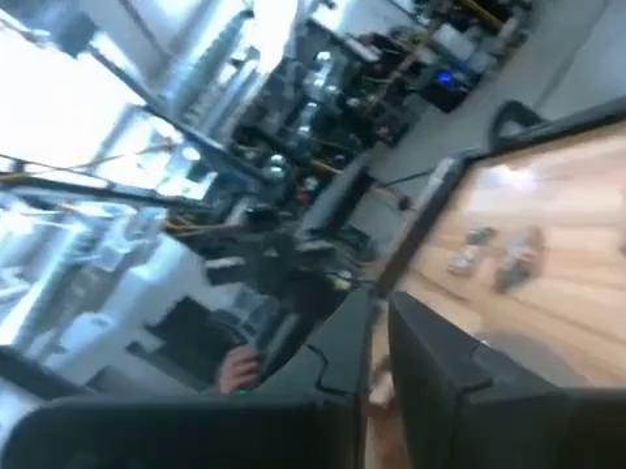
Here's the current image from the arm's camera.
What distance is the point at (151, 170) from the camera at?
4.35 meters

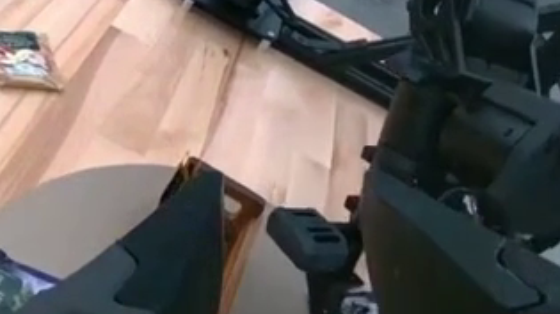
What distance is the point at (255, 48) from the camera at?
0.70 meters

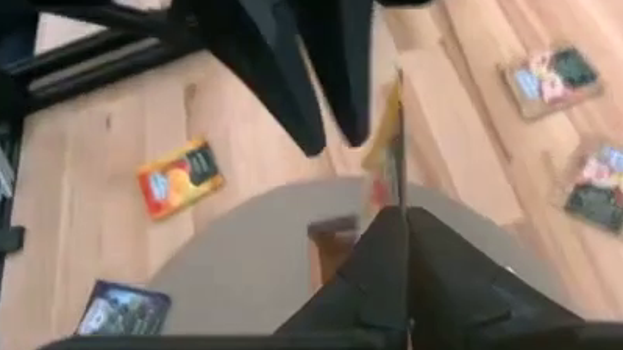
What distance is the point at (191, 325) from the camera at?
0.43 meters

